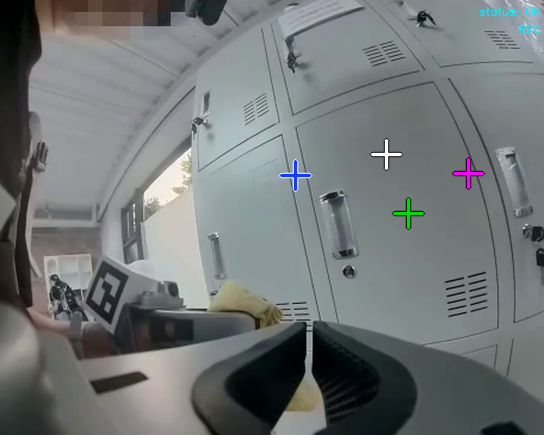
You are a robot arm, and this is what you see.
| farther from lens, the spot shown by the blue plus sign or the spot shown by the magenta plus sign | The spot shown by the blue plus sign |
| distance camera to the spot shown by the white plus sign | 23.8 centimeters |
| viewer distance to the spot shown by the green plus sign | 21.3 centimeters |
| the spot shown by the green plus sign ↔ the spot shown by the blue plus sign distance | 20.0 centimeters |
